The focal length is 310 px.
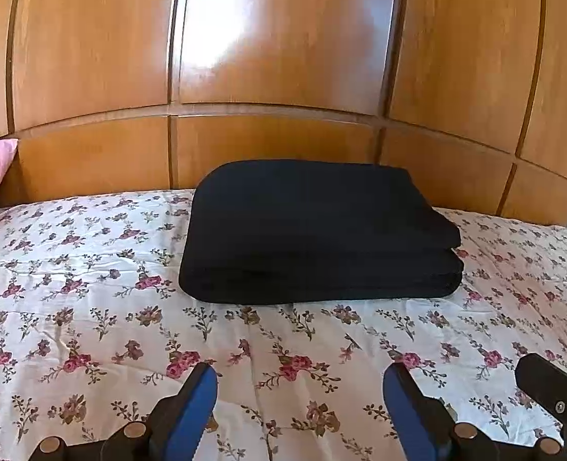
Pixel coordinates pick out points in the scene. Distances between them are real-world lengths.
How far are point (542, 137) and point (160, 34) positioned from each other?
34.67 inches

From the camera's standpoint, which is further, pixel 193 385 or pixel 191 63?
pixel 191 63

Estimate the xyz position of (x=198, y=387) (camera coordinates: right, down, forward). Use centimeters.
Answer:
(-2.9, 5.1, 9.2)

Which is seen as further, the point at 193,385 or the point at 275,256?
the point at 275,256

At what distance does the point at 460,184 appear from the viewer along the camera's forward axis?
62.7 cm

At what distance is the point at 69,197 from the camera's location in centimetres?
51.2

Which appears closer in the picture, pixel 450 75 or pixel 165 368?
pixel 165 368

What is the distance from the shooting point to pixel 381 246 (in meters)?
0.289

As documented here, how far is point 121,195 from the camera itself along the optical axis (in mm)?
512

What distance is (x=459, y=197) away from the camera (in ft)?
2.111

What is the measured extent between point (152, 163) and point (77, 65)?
26.9 cm

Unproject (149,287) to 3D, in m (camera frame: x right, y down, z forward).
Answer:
(-0.137, 0.054, 0.296)

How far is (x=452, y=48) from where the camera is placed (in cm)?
48.3

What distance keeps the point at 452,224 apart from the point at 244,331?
0.260 meters

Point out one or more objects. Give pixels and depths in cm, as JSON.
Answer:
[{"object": "glossy wooden panelling", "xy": [286, 29], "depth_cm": 46.5}, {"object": "black pants", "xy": [316, 233], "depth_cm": 28.7}]

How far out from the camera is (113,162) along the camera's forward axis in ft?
1.772

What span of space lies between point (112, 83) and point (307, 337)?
0.546m

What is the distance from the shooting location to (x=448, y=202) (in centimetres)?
64.6
